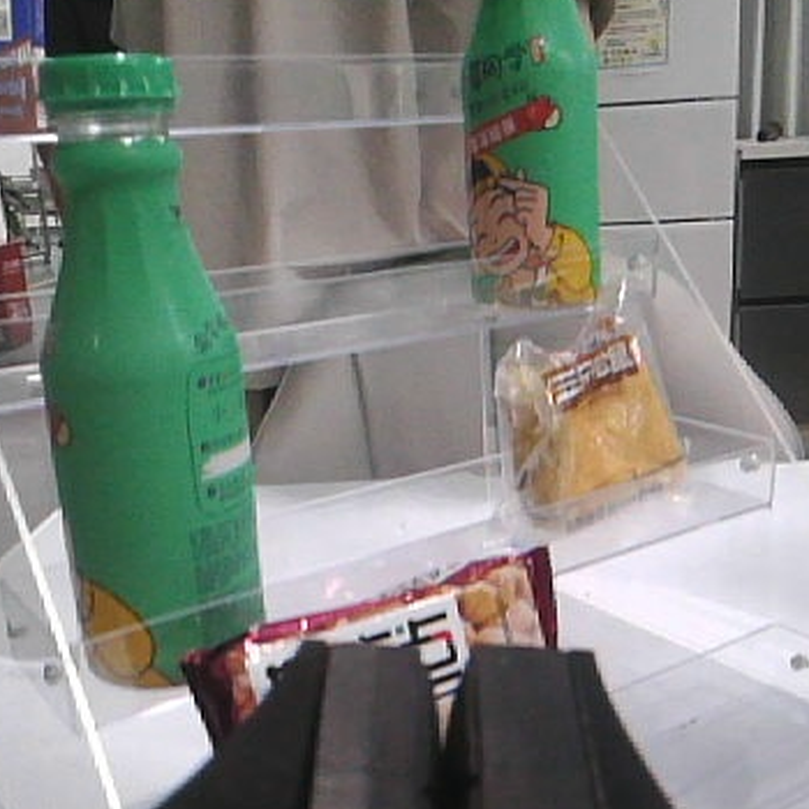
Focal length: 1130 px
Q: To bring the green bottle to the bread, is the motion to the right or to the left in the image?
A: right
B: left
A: A
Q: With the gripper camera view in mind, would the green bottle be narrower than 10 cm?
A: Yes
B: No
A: A
